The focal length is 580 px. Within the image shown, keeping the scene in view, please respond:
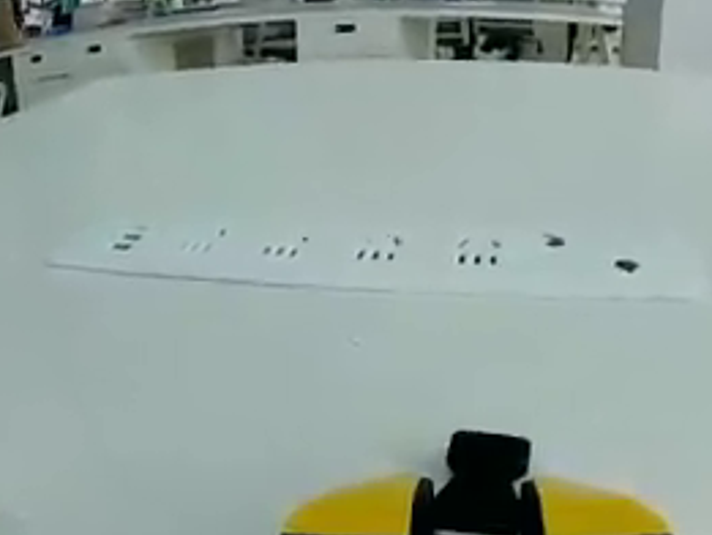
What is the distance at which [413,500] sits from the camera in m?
0.10

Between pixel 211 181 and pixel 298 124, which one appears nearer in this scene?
pixel 211 181

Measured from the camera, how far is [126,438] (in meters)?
0.17

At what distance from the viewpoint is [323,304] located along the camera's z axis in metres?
0.23

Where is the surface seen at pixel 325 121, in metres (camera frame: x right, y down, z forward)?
(-0.030, -0.132, 0.518)

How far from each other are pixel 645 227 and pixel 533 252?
6.9 cm

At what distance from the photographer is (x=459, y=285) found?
233 millimetres

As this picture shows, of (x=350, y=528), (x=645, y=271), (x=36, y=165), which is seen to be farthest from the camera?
(x=36, y=165)

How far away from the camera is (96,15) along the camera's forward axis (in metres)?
3.25

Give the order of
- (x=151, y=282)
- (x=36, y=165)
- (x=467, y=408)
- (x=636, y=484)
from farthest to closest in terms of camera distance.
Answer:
(x=36, y=165)
(x=151, y=282)
(x=467, y=408)
(x=636, y=484)

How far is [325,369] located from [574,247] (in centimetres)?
13.7

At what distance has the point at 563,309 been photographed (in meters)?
0.21

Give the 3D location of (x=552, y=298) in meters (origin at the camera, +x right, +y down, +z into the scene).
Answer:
(0.077, 0.013, 0.217)

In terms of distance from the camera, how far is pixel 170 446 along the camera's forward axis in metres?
0.16

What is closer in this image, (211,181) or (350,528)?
(350,528)

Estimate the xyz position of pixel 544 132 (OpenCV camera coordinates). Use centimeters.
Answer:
(15.2, -11.1, 44.4)

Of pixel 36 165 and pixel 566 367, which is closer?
pixel 566 367

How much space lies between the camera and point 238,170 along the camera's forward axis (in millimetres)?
401

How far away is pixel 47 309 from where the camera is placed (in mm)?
241

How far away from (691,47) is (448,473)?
2.22 m

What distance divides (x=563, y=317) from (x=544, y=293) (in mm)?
20

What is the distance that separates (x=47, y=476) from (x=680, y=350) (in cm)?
21.3

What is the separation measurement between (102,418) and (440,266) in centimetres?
15.2
